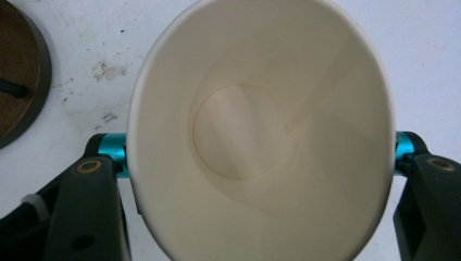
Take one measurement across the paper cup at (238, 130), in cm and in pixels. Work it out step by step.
Actual size ≈ 7.6 cm
Edges: (128, 130), (393, 130)
Apparent size = 393 − 128 = 265 px
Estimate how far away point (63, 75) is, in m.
0.15
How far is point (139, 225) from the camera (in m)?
0.14
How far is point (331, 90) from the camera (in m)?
0.08
